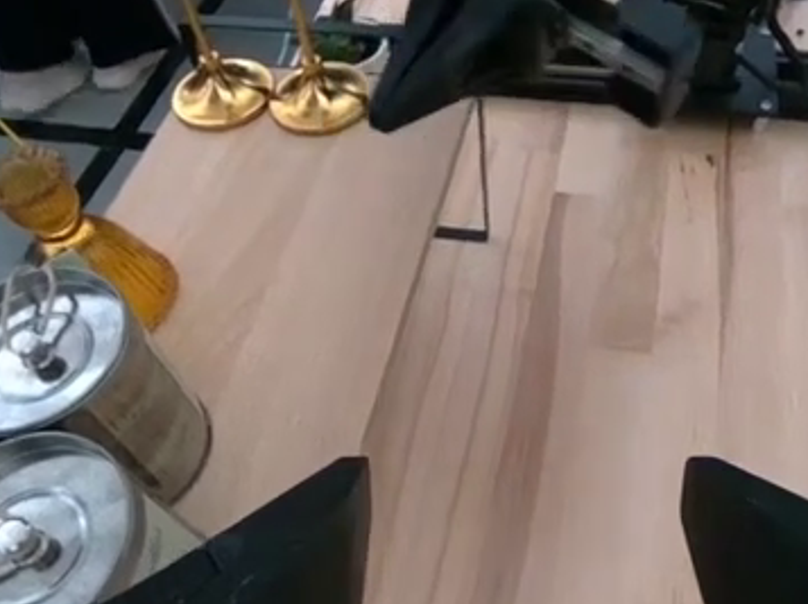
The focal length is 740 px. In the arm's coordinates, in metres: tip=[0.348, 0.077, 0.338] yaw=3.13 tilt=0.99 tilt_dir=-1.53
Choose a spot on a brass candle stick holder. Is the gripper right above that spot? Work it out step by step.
Brass candle stick holder: pixel (225, 89)
Where the gripper would land: below the image
Offset right in the image ≈ -0.180 m
Offset up in the image ≈ 0.378 m
Image right, in the arm's axes = (cos(yaw), sin(yaw)) = (cos(3.13), sin(3.13)) = (-1.000, 0.012)
Image up, in the arm's axes = (-sin(yaw), cos(yaw)) = (-0.012, -1.000)
Move = offset right * image right + offset up * image up = -0.180 * (-1.000, 0.012) + 0.378 * (-0.012, -1.000) = (0.175, -0.380) m
New position = tip + move = (0.348, 0.077) + (0.175, -0.380) = (0.523, -0.303) m
Distance to move = sqrt(0.175^2 + (-0.380)^2) = 0.418 m
Lined up (within 0.02 m)? 0.418 >= 0.02, so no
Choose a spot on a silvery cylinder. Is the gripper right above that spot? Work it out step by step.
Silvery cylinder: pixel (59, 369)
Where the gripper would land: below the image
Offset right in the image ≈ -0.168 m
Offset up in the image ≈ 0.108 m
Image right, in the arm's axes = (cos(yaw), sin(yaw)) = (cos(3.13), sin(3.13)) = (-1.000, 0.012)
Image up, in the arm's axes = (-sin(yaw), cos(yaw)) = (-0.012, -1.000)
Move = offset right * image right + offset up * image up = -0.168 * (-1.000, 0.012) + 0.108 * (-0.012, -1.000) = (0.167, -0.110) m
New position = tip + move = (0.348, 0.077) + (0.167, -0.110) = (0.515, -0.033) m
Distance to move = sqrt(0.167^2 + (-0.110)^2) = 0.200 m
Lined up (within 0.02 m)? 0.200 >= 0.02, so no
